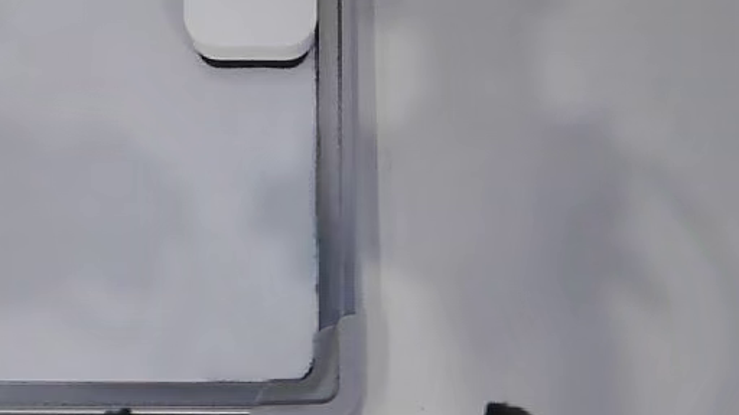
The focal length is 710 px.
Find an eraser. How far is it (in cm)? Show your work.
Pixel: (250, 22)
Edges: (185, 25), (315, 25)
Apparent size = 315 - 185 = 130 px
Physical size ≈ 6.0 cm
Distance from the camera = focal length * physical size / apparent size = 710 * 6.0 / 130 = 32.8 cm
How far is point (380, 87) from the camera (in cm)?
35.6
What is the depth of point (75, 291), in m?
0.318
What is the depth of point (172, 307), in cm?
31.6
